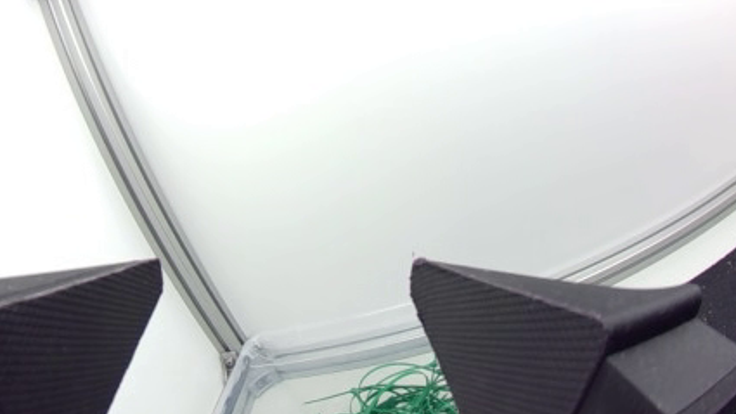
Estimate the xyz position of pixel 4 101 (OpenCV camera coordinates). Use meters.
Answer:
(-0.396, -0.109, 0.283)

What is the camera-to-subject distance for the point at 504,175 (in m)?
0.497

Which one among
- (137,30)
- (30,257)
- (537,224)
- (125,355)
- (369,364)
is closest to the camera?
(125,355)

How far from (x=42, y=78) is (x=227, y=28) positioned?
0.253 metres

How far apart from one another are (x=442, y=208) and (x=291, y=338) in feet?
1.015

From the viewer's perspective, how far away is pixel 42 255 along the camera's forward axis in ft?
1.015

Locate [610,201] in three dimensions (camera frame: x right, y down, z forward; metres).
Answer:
(0.371, 0.003, 0.515)

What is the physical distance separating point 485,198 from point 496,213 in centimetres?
2.9

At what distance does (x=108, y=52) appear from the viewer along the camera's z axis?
41.7cm

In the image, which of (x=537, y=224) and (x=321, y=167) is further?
(x=537, y=224)

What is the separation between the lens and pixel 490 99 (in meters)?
0.454

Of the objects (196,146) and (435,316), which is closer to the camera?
(435,316)

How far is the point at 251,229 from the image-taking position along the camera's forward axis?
532mm

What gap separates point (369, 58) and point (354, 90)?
0.143ft

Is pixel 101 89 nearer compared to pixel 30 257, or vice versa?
pixel 30 257

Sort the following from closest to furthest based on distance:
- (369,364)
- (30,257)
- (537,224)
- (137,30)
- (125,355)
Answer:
1. (125,355)
2. (30,257)
3. (137,30)
4. (537,224)
5. (369,364)

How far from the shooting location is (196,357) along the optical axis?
20.87 inches

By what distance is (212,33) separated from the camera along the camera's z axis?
414 mm

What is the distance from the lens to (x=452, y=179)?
49.9 cm

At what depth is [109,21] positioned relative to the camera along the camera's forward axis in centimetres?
39.9

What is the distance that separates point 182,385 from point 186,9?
1.689 ft

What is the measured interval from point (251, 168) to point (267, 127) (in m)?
0.061

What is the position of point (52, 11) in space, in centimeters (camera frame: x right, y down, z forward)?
(-41.4, -26.1, 35.2)
